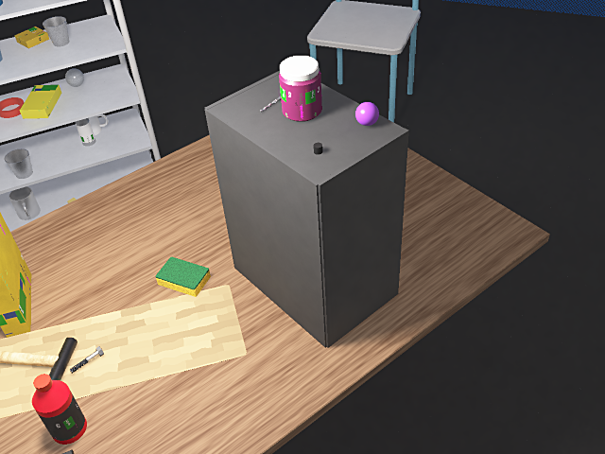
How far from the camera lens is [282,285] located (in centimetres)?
142.0

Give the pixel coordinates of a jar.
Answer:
[301,88]

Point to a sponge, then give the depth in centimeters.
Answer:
(182, 276), 154.0 centimeters

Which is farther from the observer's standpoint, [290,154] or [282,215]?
[282,215]

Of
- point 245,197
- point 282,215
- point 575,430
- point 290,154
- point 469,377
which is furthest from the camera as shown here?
point 469,377

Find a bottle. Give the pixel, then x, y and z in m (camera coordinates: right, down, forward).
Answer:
(58, 410), at (-0.446, 0.334, 1.206)

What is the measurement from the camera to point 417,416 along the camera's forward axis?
6.854 ft

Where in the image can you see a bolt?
[87,359]

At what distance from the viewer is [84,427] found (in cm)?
129.4

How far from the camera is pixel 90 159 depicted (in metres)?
2.473

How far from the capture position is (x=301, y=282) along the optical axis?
4.389 feet

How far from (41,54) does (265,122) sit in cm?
134.9

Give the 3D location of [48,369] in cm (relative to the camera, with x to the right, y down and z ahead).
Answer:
(-54.2, 30.4, 140.9)

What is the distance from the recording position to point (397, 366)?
2.228m

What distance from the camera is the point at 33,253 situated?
166.9 cm

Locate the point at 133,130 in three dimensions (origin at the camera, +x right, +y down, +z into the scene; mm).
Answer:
(-664, -381, 2597)

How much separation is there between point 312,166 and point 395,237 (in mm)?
315

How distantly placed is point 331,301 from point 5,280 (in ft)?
2.250

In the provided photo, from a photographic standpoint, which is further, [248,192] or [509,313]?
[509,313]

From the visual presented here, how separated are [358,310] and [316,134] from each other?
419mm

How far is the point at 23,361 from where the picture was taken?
140.4 cm
